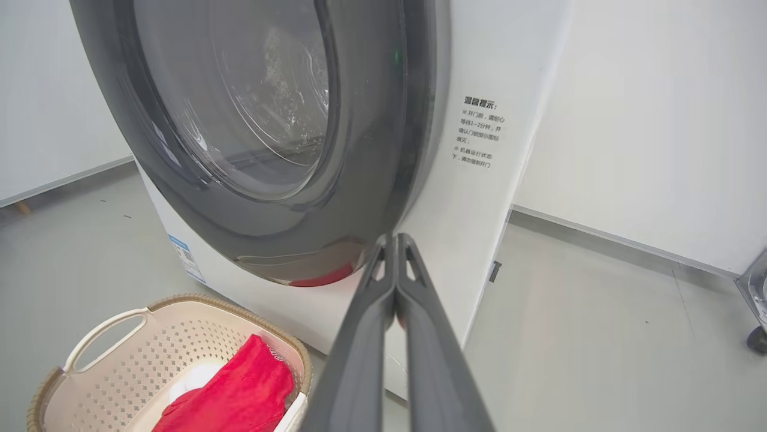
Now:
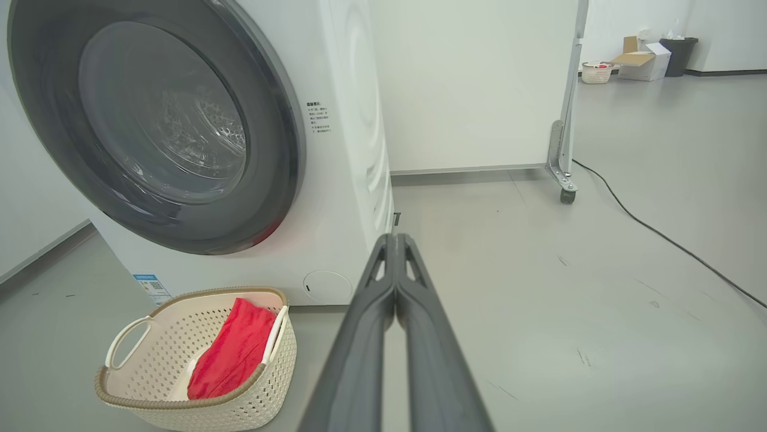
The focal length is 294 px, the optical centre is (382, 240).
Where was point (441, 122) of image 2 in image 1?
[611, 166]
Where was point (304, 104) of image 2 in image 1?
[460, 98]
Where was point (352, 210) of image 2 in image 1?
[461, 297]
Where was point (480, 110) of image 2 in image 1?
[679, 171]
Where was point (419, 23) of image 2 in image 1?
[645, 20]
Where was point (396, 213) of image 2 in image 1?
[496, 263]
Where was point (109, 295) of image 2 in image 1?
[158, 234]
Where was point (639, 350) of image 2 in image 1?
out of view
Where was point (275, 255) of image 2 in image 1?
[323, 296]
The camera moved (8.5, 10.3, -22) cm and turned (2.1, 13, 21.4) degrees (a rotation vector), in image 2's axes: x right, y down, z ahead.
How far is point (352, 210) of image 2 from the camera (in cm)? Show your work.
In image 1: (461, 297)
Lens distortion: small
With the camera's turn undone = (461, 297) rotated by (-2.1, -13, -21.4) degrees = (411, 286)
Disparity in y = 286 - 210 = 76 px
Pixels from centre = 286 - 240 = 46 px
Depth = (focal length * move down - pixels from centre * move ahead) / disparity = (294 * 10.3 - 46 * (-22)) / 76 = (3028.2 - (-1012)) / 76 = 4040.2 / 76 = 53.2 cm
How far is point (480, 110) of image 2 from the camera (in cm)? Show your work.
In image 1: (679, 171)
Lens distortion: too large to triangulate
Estimated depth: about 98.6 cm
